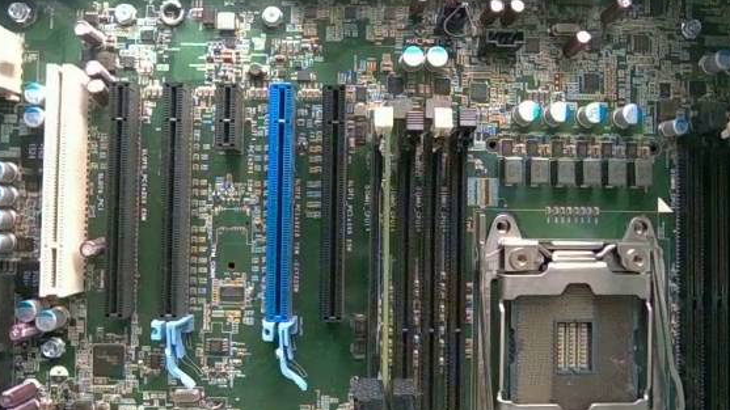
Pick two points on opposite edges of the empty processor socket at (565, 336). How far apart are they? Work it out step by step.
Real span ≈ 6.9 cm
Edge pixels: (478, 334), (649, 339)
Span in the image = √((649 − 478)² + (339 − 334)²) = 171 px
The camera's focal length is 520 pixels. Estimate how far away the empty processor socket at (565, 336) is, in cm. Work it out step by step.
Distance = focal length × real span ÷ span in the image = 520 × 6.9 ÷ 171 = 21.0 cm
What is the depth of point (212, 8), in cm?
20.5
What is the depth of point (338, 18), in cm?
20.7
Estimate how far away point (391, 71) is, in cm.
20.7
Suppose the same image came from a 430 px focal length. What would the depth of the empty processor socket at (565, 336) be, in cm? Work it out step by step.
Distance = focal length × real span ÷ span in the image = 430 × 6.9 ÷ 171 = 17.4 cm
